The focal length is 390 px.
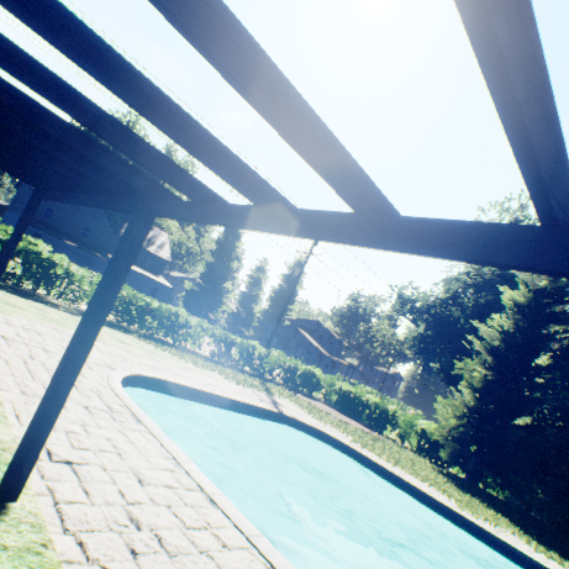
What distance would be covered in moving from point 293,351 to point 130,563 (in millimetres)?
66064

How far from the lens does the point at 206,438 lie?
497 inches

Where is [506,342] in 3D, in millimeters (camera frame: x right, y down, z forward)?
(10750, 2885, 20709)

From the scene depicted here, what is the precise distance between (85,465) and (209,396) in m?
8.04

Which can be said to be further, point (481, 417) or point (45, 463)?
point (481, 417)

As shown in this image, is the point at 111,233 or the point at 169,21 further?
the point at 111,233

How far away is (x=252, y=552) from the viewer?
14.5 feet

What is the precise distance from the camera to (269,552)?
4540 mm

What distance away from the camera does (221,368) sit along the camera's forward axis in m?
19.6

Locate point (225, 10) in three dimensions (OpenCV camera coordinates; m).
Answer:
(-0.20, -0.90, 1.30)

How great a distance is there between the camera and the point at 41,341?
8.81 m

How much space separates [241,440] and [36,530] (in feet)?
36.8

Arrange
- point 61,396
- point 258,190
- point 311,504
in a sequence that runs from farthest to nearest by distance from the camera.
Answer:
point 311,504
point 61,396
point 258,190

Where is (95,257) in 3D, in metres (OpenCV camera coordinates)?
(-23.15, -3.29, 45.92)

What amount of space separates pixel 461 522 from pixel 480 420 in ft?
30.5

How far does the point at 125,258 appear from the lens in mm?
3564

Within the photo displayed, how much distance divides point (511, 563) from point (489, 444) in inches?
339

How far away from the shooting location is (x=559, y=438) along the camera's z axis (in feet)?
57.0

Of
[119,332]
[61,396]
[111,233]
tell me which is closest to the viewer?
[61,396]

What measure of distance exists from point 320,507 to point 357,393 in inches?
521

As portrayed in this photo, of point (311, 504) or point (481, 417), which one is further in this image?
point (481, 417)

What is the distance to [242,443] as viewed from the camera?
45.4ft

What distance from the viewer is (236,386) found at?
52.9 feet
